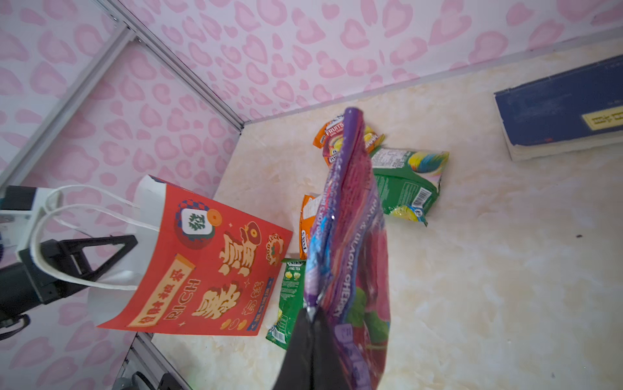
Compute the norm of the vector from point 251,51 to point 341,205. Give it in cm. Just about 63.6 cm.
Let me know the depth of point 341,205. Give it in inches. Roughly 4.0 in from the viewpoint.
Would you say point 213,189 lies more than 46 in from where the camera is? Nope.
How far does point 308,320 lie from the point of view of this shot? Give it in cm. Roughly 8.3 cm.
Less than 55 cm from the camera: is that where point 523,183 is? Yep.
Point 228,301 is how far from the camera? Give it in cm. That's 34.9 cm.
